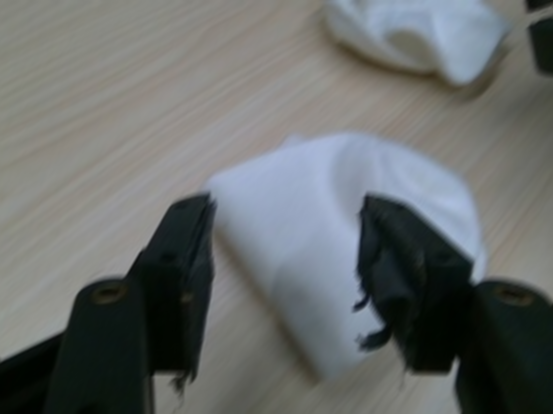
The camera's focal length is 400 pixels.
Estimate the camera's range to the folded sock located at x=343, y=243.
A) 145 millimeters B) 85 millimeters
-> A
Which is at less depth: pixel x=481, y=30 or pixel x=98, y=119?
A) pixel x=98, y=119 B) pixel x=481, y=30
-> A
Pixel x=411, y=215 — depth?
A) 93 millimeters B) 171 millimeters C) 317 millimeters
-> A
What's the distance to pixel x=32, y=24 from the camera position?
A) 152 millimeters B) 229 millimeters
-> B
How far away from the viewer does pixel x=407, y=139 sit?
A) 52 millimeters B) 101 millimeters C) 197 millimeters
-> C
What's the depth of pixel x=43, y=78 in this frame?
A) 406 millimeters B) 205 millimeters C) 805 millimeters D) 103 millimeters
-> B
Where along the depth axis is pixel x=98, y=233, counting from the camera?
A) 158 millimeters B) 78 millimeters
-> A
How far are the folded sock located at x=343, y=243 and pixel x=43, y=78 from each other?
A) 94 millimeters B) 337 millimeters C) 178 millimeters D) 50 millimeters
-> C
